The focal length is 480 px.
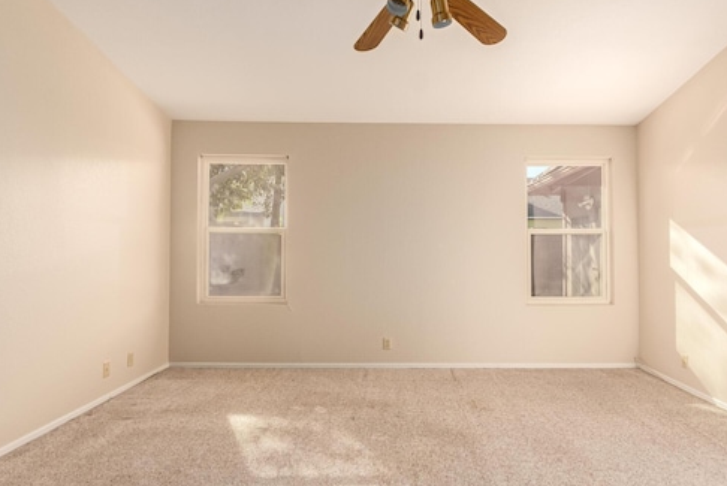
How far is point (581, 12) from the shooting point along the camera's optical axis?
8.83 ft

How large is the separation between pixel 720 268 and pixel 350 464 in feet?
9.31

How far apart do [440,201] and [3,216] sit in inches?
130

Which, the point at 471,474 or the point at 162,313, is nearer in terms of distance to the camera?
the point at 471,474

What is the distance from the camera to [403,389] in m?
3.78

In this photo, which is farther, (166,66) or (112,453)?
(166,66)

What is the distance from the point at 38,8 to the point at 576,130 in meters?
4.33

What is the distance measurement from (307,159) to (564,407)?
10.3ft

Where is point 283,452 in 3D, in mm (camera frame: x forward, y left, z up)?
(2555, 413, -1103)

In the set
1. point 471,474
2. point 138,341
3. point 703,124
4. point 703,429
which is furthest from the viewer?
point 138,341

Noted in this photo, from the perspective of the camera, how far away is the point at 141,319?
13.7 feet

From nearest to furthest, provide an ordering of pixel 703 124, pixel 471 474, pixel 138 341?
pixel 471 474
pixel 703 124
pixel 138 341

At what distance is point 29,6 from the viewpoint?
108 inches

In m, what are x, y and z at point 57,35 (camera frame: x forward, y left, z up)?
(2.99, 1.82, 1.25)

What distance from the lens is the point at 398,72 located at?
357 centimetres

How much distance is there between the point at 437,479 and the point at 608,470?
0.84 m

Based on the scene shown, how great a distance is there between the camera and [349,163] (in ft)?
15.4

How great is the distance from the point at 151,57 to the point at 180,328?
248 cm

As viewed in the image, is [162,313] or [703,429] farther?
[162,313]

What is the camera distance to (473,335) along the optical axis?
4.53 metres

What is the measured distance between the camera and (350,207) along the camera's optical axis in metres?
4.65

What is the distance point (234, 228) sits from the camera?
482cm

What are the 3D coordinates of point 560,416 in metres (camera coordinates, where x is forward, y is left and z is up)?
(3.04, -1.30, -1.14)
